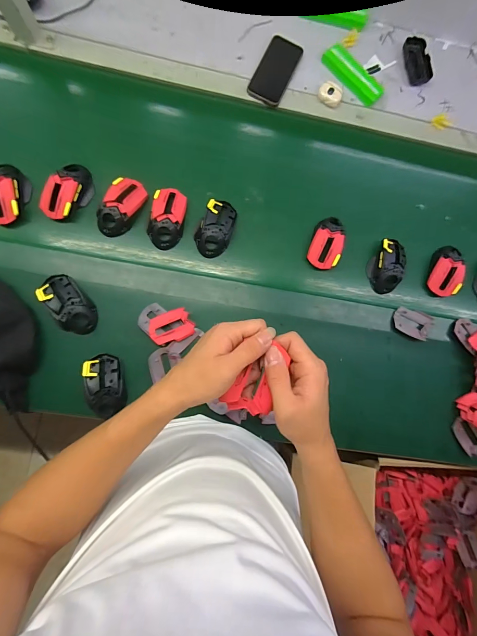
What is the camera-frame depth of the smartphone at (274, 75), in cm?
68.0
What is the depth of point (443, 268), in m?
0.652
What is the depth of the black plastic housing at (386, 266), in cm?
65.6
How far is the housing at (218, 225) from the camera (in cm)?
62.9
